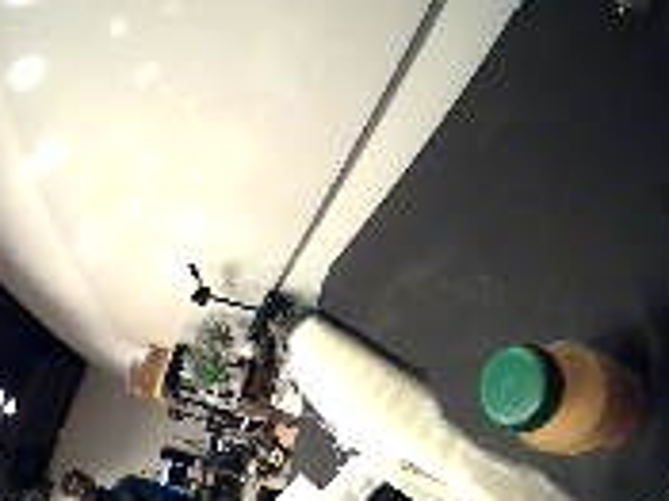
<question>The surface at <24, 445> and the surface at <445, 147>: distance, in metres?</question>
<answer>approx 5.494 m</answer>
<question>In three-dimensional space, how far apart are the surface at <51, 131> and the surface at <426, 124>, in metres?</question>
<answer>Approximately 1.252 m.</answer>
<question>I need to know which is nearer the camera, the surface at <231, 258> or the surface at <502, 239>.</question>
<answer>The surface at <502, 239> is closer to the camera.</answer>
